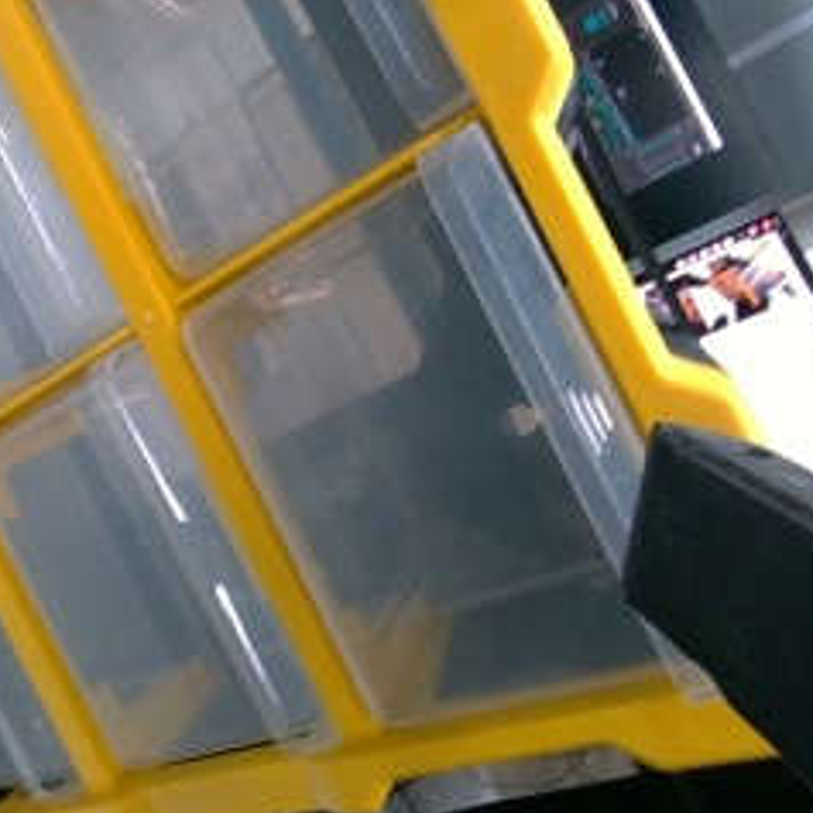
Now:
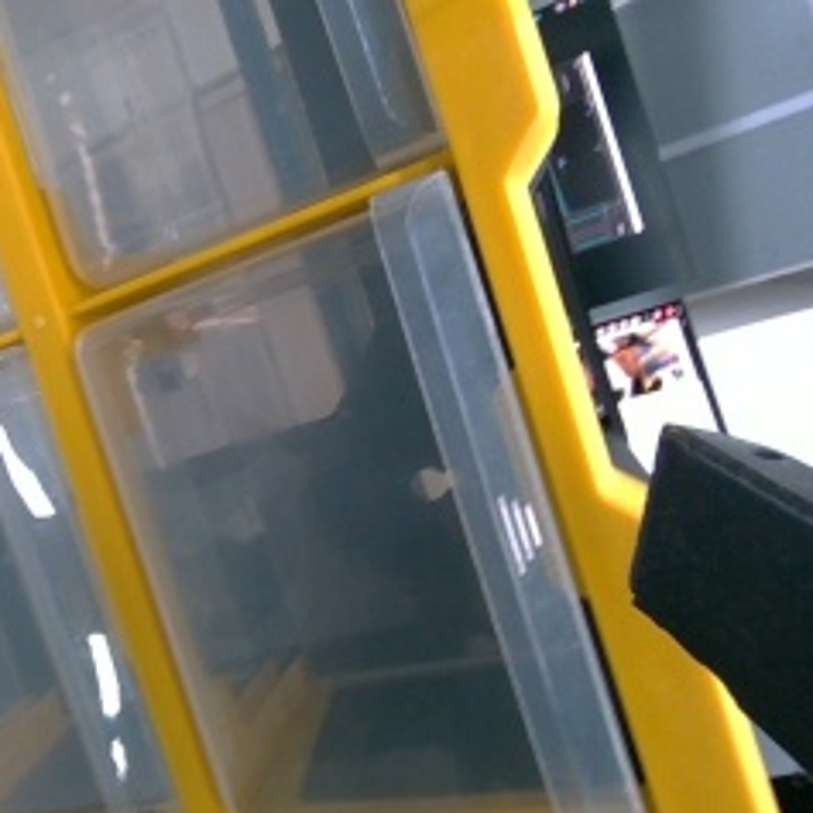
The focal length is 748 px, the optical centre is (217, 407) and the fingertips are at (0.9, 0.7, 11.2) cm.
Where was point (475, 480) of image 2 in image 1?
[544, 380]
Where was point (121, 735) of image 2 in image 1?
[274, 676]
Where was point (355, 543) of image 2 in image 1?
[457, 482]
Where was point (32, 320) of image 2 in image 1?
[142, 316]
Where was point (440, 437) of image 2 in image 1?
[508, 349]
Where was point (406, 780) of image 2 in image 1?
[529, 671]
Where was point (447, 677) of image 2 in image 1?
[553, 588]
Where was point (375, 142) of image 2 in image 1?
[413, 109]
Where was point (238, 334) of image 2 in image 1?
[319, 301]
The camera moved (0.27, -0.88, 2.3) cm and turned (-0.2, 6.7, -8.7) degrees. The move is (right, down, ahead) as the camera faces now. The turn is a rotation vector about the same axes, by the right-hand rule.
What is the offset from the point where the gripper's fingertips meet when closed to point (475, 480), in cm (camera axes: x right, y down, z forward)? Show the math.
In image 1: (544, 380)
Lens distortion: small
Corrected for the turn = (544, 380) rotated by (0.2, -6.7, 8.7) degrees = (445, 420)
Parallax in y = 420 − 480 = -60 px
Pixels from centre = 420 − 407 = 13 px
Depth = (focal length × move down − pixels from centre × move ahead) / parallax = (748 × (-0.88) − 13 × 2.3) / (-60) = (-658.24 − 29.9) / (-60) = -688.14 / (-60) = 11.5 cm
Right of the camera = (x − centre x) × depth / focal length = (475 − 217) × 11.5 / 748 = 4.0 cm
Down from the camera = (y − centre y) × depth / focal length = (480 − 407) × 11.5 / 748 = 1.1 cm
From the fingertips = (right, down, depth) − fingertips = (4.0, 1.1, 11.5) − (0.9, 0.7, 11.2) = (3.1, 0.4, 0.3) cm
Between the fingers? maybe
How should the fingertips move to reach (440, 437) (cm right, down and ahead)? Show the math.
In image 1: (508, 349)
Lens distortion: small
Corrected for the turn = (508, 349) rotated by (0.2, -6.7, 8.7) degrees = (417, 385)
Parallax in y = 385 − 437 = -52 px
Pixels from centre = 385 − 407 = -22 px
Depth = (focal length × move down − pixels from centre × move ahead) / parallax = (748 × (-0.88) − (-22) × 2.3) / (-52) = (-658.24 − (-50.6)) / (-52) = -607.64 / (-52) = 11.7 cm
Right of the camera = (x − centre x) × depth / focal length = (440 − 217) × 11.7 / 748 = 3.5 cm
Down from the camera = (y − centre y) × depth / focal length = (437 − 407) × 11.7 / 748 = 0.5 cm
From the fingertips = (right, down, depth) − fingertips = (3.5, 0.5, 11.7) − (0.9, 0.7, 11.2) = (2.6, -0.2, 0.5) cm
Between the fingers? maybe
